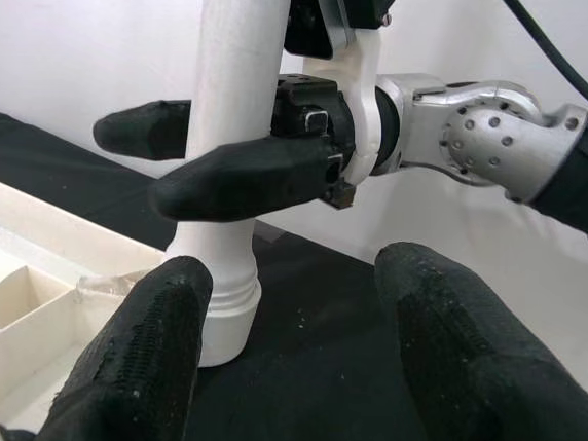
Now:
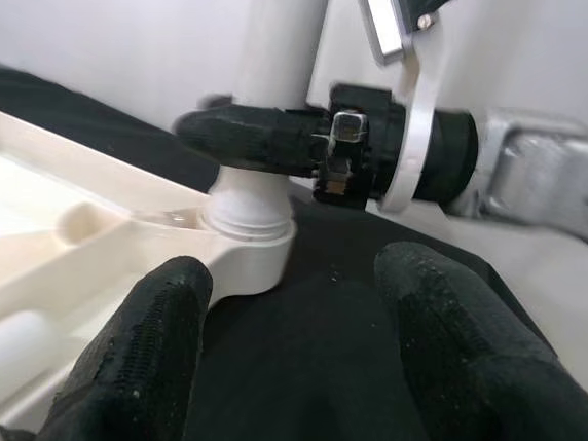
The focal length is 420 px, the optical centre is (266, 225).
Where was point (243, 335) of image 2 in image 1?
[203, 416]
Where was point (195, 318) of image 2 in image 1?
on the gripper
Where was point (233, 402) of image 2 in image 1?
out of view
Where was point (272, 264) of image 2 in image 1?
[237, 333]
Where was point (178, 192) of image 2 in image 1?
[133, 250]
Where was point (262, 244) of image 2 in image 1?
[226, 313]
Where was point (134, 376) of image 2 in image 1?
on the gripper
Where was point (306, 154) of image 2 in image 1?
moved
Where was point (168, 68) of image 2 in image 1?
[126, 105]
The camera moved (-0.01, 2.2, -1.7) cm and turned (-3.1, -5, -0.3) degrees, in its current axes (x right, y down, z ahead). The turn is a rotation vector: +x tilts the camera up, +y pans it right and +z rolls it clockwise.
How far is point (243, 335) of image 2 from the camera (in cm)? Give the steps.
Match in image 1: (203, 416)
Lens distortion: small
Corrected for the turn = (203, 416) rotated by (3.1, 5, 0.3) degrees = (240, 387)
Shift in y = 387 - 335 = 52 px
Pixels from centre = 387 - 225 = 162 px
Depth = (focal length * move down - pixels from centre * move ahead) / shift = (420 * 2.2 - 162 * (-1.7)) / 52 = (924 - (-275.4)) / 52 = 1199.4 / 52 = 23.1 cm
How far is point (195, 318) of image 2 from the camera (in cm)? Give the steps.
Match in image 1: it moves with the camera, so can't triangulate
Estimated depth: about 8.6 cm
